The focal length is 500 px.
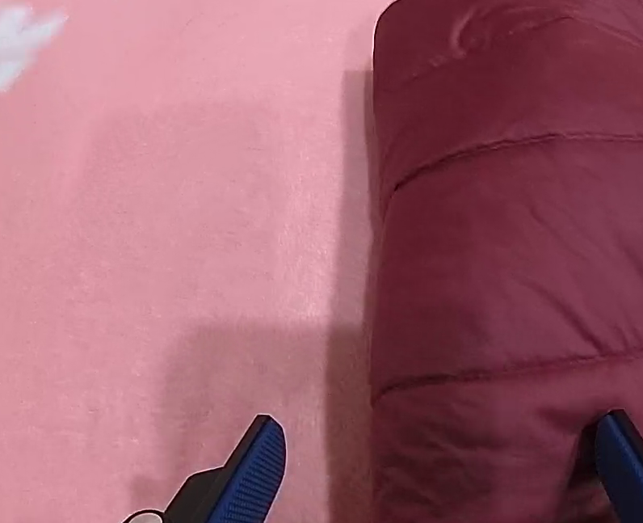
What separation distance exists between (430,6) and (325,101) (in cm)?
7.4

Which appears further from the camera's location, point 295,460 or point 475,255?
point 295,460

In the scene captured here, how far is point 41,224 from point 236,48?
0.14 metres

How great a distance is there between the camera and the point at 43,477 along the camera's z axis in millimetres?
169

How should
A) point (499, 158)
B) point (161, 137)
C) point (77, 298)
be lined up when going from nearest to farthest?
point (499, 158), point (77, 298), point (161, 137)

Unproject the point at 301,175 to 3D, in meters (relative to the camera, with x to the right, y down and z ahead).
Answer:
(-0.010, -0.038, 0.222)

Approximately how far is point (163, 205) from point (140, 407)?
0.09 meters

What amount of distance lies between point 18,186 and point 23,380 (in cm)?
10.8

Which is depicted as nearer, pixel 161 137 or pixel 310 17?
pixel 161 137

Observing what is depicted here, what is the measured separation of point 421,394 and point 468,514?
3.2 centimetres

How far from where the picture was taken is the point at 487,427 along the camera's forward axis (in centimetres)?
10.7

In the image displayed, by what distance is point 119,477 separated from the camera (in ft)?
0.55

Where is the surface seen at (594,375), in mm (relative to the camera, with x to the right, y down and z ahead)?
(65, 27, 105)

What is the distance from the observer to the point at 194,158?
0.23 metres

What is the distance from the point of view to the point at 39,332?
19.8 centimetres

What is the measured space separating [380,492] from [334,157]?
0.15m

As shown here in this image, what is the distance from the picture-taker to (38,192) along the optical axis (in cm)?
23.4

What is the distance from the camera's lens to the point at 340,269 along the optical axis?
0.20 m

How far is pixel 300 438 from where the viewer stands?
0.558 feet

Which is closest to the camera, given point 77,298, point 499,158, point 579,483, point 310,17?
point 579,483

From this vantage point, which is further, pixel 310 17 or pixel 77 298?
pixel 310 17

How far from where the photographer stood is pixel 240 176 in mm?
224

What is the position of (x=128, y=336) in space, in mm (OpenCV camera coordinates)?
(-80, 29, 194)
